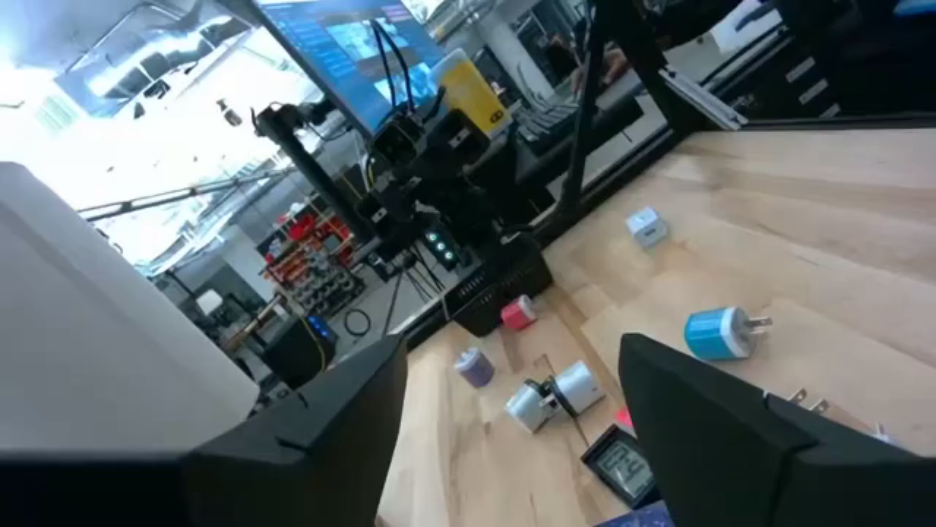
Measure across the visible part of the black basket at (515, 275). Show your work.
Real span ≈ 13.9 cm
Opposite edges: (457, 321), (540, 254)
Span in pixels = √((540 − 457)² + (321 − 254)²) = 107 px
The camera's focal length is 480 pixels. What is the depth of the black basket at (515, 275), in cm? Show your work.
Distance = focal length × real span / span in pixels = 480 × 13.9 / 107 = 62.4 cm
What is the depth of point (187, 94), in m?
3.654
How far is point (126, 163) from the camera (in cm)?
360.8
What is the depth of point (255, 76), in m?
3.747
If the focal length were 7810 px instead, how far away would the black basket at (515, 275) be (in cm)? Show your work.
Distance = focal length × real span / span in pixels = 7810 × 13.9 / 107 = 1014.6 cm
